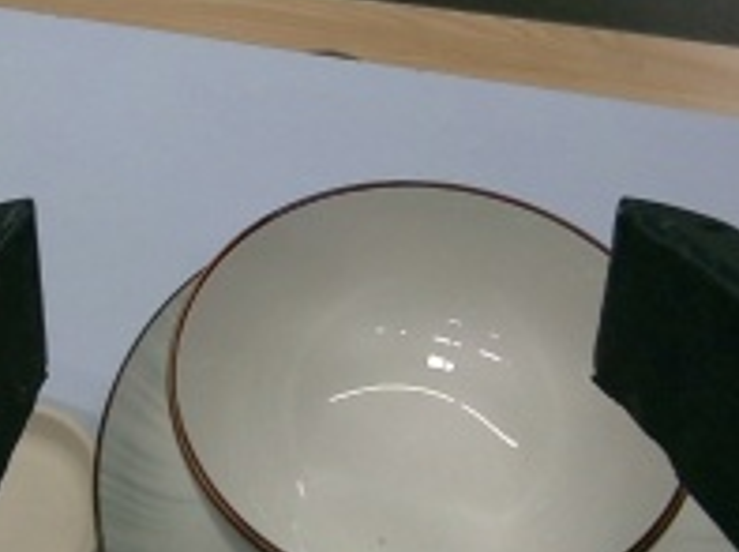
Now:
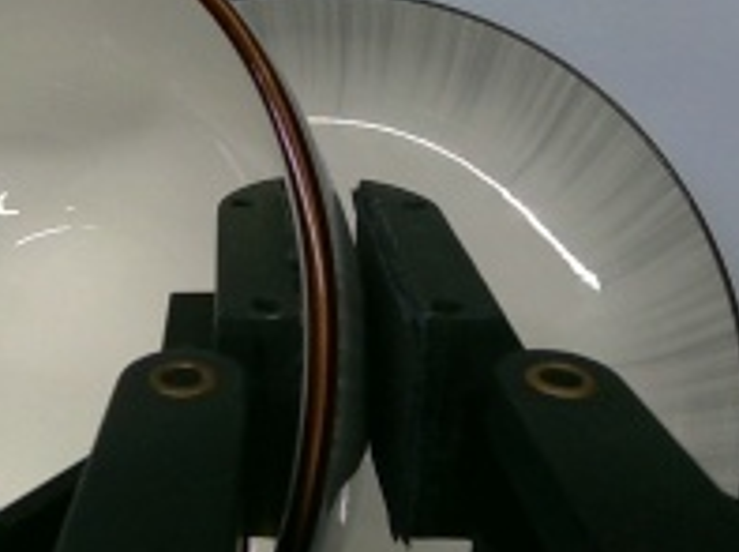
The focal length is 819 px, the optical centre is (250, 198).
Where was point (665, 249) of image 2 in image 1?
out of view
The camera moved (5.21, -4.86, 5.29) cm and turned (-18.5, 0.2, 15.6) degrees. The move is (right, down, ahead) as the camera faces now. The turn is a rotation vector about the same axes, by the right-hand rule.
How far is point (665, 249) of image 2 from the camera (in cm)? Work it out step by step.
Same point in image 1: out of view, so can't triangulate
Estimated depth ≈ 16.4 cm
